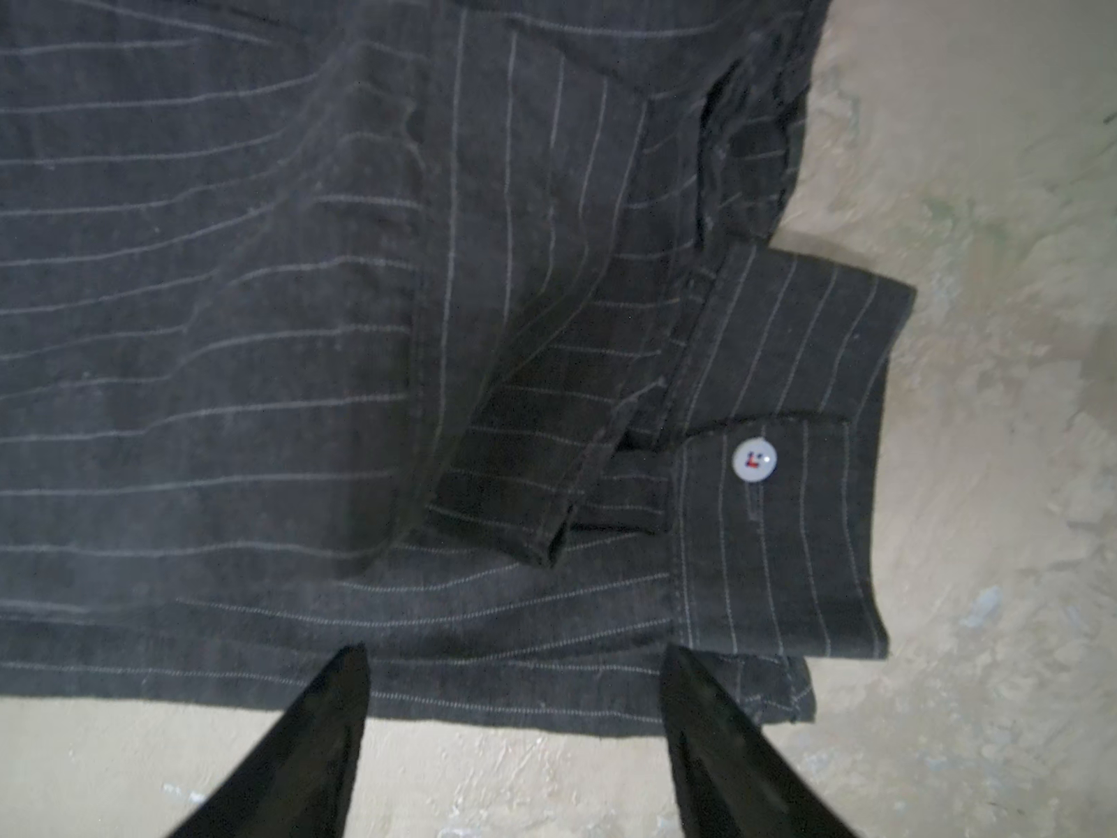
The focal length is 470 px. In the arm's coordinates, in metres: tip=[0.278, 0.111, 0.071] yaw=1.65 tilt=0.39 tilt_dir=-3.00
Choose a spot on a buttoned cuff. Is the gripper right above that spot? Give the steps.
Buttoned cuff: pixel (789, 553)
Where the gripper would land: (513, 589)
Gap right in the image ≈ 0.077 m
Gap up in the image ≈ 0.011 m
Image right, in the arm's axes = (cos(yaw), sin(yaw)) = (cos(1.65), sin(1.65)) = (-0.079, 0.997)
Image up, in the arm's axes = (-sin(yaw), cos(yaw)) = (-0.997, -0.079)
Move = gap right × image right + gap up × image up = 0.077 × (-0.079, 0.997) + 0.011 × (-0.997, -0.079) = (-0.017, 0.076) m
Target = tip + move = (0.278, 0.111) + (-0.017, 0.076) = (0.261, 0.187) m
Length of the move = √((-0.017)² + 0.076²) = 0.078 m
Lined up (within 0.02 m)? 0.078 ≥ 0.02, so no
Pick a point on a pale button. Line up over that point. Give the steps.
Pale button: pixel (754, 462)
Where the gripper would land: (513, 589)
Gap right in the image ≈ 0.067 m
Gap up in the image ≈ 0.035 m
Image right, in the arm's axes = (cos(yaw), sin(yaw)) = (cos(1.65), sin(1.65)) = (-0.079, 0.997)
Image up, in the arm's axes = (-sin(yaw), cos(yaw)) = (-0.997, -0.079)
Move = gap right × image right + gap up × image up = 0.067 × (-0.079, 0.997) + 0.035 × (-0.997, -0.079) = (-0.040, 0.064) m
Target = tip + move = (0.278, 0.111) + (-0.040, 0.064) = (0.238, 0.175) m
Length of the move = √((-0.040)² + 0.064²) = 0.075 m
Lined up to begin with (within 0.02 m)? 0.075 ≥ 0.02, so no
